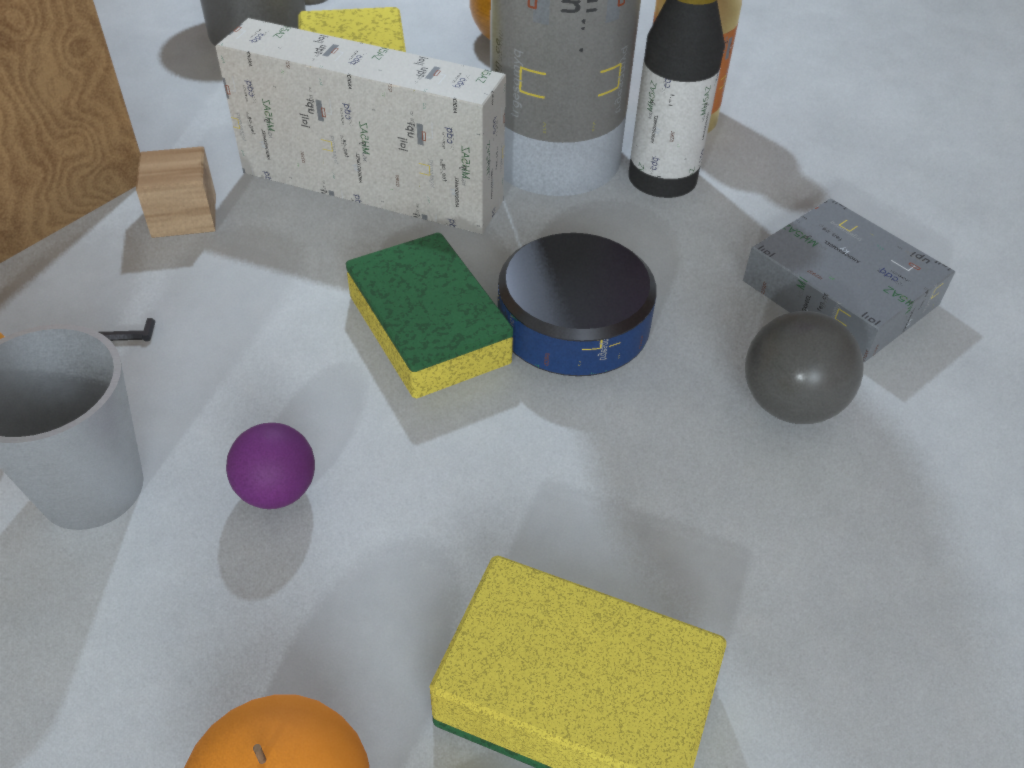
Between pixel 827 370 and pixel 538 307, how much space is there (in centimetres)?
14.6

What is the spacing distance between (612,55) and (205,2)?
1.102 ft

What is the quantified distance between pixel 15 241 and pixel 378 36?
28.4 centimetres

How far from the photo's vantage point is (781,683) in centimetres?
39.8

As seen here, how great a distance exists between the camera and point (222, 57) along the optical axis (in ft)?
1.848

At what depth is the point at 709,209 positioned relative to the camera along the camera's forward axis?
2.007 ft

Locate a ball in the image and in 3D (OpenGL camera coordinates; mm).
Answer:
(804,367), at (138, 8, -453)

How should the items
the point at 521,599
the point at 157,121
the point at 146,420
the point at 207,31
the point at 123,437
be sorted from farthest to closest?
the point at 207,31
the point at 157,121
the point at 146,420
the point at 123,437
the point at 521,599

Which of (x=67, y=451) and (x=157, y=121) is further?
(x=157, y=121)

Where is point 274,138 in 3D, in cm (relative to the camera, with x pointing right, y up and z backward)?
(-14.7, 15.2, -59.4)

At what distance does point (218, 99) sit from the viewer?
26.92 inches

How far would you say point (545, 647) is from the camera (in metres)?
0.370

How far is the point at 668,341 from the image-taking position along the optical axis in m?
0.531

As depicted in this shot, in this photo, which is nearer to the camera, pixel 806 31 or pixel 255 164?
pixel 255 164

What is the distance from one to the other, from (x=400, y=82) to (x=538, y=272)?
135 millimetres

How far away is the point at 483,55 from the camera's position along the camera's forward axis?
2.408 ft

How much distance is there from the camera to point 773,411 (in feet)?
1.553

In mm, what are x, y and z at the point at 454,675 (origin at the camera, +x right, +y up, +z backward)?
(-22, -110, -361)
